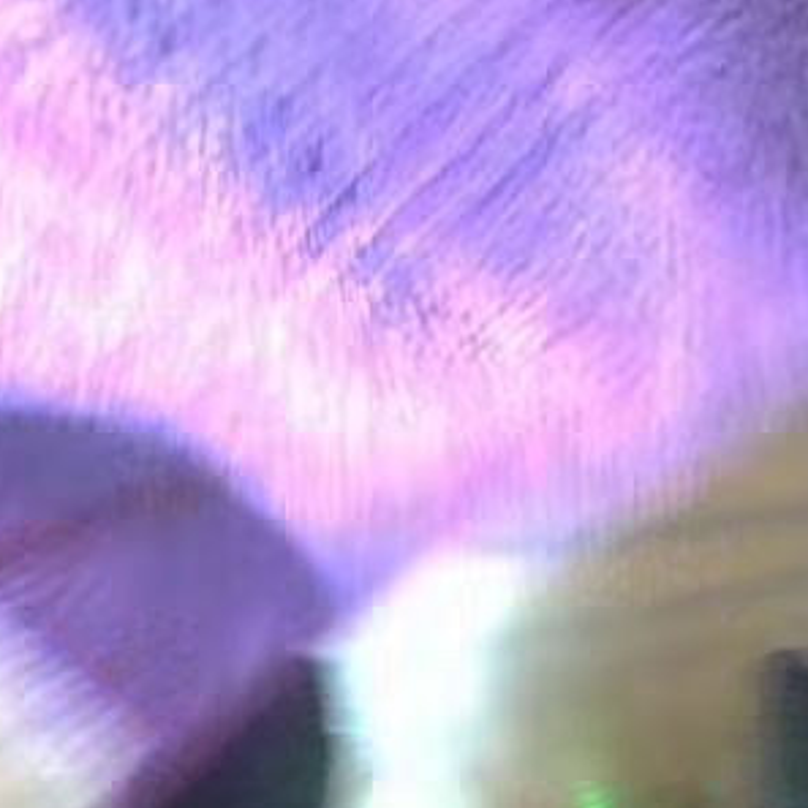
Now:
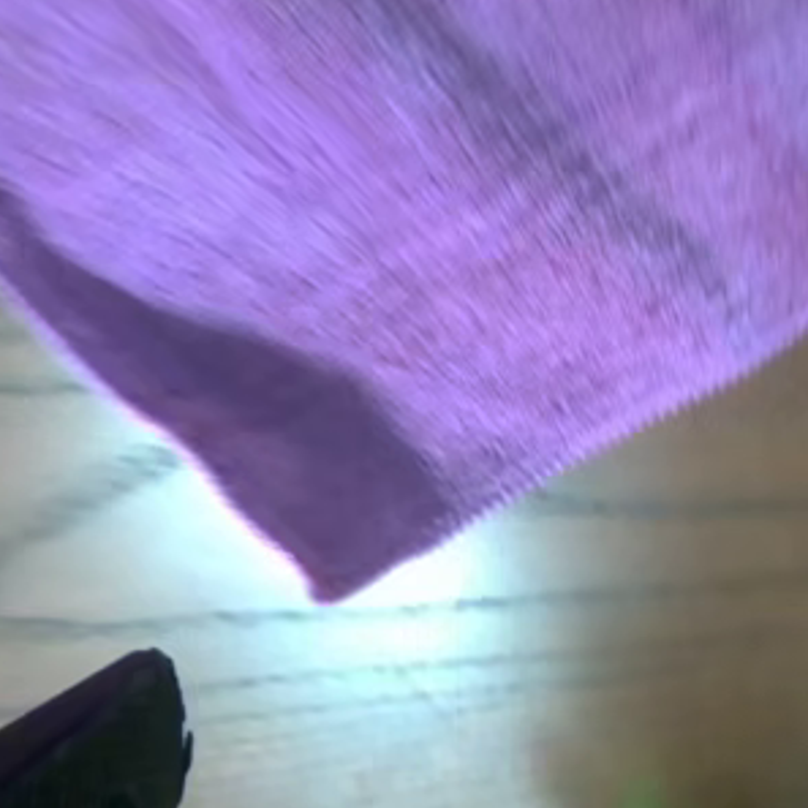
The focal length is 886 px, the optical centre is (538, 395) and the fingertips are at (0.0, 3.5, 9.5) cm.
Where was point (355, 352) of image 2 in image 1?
[203, 419]
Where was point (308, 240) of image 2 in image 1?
[117, 300]
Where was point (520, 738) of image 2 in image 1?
[454, 781]
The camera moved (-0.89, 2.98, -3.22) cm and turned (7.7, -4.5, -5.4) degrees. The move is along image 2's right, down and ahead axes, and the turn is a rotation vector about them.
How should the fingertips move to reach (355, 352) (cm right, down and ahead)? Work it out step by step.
Same point in image 1: (203, 419)
Lens distortion: small
With the camera's turn undone = (203, 419) rotated by (-7.7, 4.5, 5.4) degrees = (271, 509)
Parallax in y = 509 − 352 = 157 px
Pixels from centre = 509 − 395 = 114 px
Depth = (focal length × move down − pixels from centre × move ahead) / parallax = (886 × 2.98 − 114 × (-3.22)) / 157 = (2640.28 − (-367.08)) / 157 = 3007.36 / 157 = 19.2 cm
Right of the camera = (x − centre x) × depth / focal length = (355 − 538) × 19.2 / 886 = -4.0 cm
Down from the camera = (y − centre y) × depth / focal length = (352 − 395) × 19.2 / 886 = -0.9 cm
Offset = (right, down, depth) − fingertips = (-4.0, -0.9, 19.2) − (0.0, 3.5, 9.5) = (-4.0, -4.4, 9.7) cm
Is that point where the fingertips would close? no
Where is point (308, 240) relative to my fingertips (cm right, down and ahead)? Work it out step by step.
Same point in image 1: (117, 300)
Lens distortion: small
With the camera's turn undone = (117, 300) rotated by (-7.7, 4.5, 5.4) degrees = (207, 386)
Parallax in y = 386 − 240 = 146 px
Pixels from centre = 386 − 395 = -9 px
Depth = (focal length × move down − pixels from centre × move ahead) / parallax = (886 × 2.98 − (-9) × (-3.22)) / 146 = (2640.28 − 28.98) / 146 = 2611.3 / 146 = 17.9 cm
Right of the camera = (x − centre x) × depth / focal length = (308 − 538) × 17.9 / 886 = -4.6 cm
Down from the camera = (y − centre y) × depth / focal length = (240 − 395) × 17.9 / 886 = -3.1 cm
Offset = (right, down, depth) − fingertips = (-4.6, -3.1, 17.9) − (0.0, 3.5, 9.5) = (-4.6, -6.6, 8.4) cm
Is that point where the fingertips would close? no
